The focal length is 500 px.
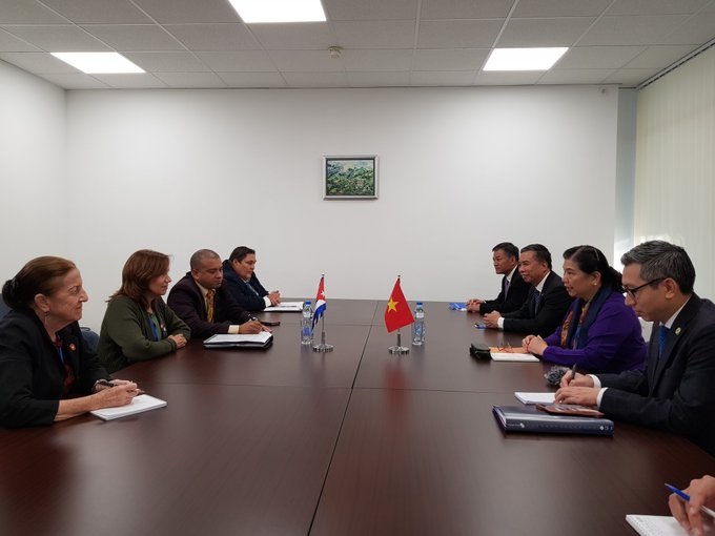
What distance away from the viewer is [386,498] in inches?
44.1

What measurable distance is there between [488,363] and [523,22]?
2990mm

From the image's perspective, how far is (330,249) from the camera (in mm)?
5934

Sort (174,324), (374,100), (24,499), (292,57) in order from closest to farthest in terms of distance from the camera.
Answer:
1. (24,499)
2. (174,324)
3. (292,57)
4. (374,100)

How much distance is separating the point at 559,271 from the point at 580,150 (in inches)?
54.8

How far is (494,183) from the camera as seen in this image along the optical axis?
573 centimetres

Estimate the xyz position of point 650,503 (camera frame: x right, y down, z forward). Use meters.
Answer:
(0.65, 0.52, 1.10)

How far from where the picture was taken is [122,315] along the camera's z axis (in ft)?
8.03

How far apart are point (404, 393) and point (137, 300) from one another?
151 centimetres

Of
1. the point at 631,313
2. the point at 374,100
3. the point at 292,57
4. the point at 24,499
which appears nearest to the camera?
the point at 24,499

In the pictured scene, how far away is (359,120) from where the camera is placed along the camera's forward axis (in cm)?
580

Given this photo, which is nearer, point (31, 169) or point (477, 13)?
point (477, 13)

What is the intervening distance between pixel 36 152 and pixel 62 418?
5104 millimetres

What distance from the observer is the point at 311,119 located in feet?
19.2

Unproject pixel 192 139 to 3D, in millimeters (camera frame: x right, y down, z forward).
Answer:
(-1970, -1542, 5938)

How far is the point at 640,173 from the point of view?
5.73m

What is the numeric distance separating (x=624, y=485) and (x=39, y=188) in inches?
247

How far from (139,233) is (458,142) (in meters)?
4.00

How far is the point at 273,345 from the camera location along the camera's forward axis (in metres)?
2.75

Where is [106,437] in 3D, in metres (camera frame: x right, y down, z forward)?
(-0.73, 0.49, 1.44)

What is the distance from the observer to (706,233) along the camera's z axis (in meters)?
4.50

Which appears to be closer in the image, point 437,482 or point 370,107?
point 437,482
